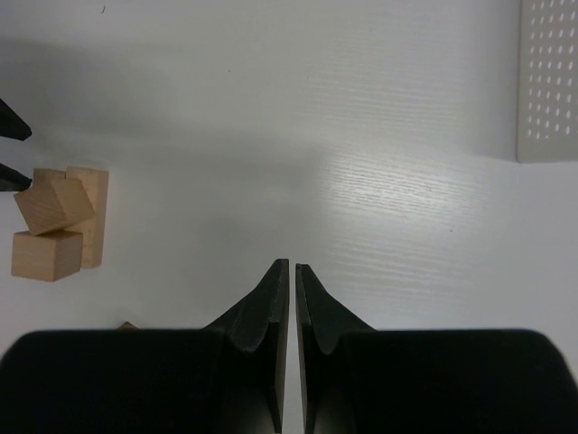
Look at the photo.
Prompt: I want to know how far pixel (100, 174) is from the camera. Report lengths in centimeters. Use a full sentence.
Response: From where the picture was taken, pixel (100, 174) is about 26.2 cm away.

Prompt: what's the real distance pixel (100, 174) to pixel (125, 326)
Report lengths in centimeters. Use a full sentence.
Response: The straight-line distance between pixel (100, 174) and pixel (125, 326) is 12.1 cm.

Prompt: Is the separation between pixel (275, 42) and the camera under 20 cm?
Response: No.

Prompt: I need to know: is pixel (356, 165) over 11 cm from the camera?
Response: Yes.

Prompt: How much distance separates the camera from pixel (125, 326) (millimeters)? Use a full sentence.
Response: The z-distance from the camera to pixel (125, 326) is 284 mm.

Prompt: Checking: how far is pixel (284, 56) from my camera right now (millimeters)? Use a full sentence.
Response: Seen from the camera, pixel (284, 56) lies at a depth of 258 mm.

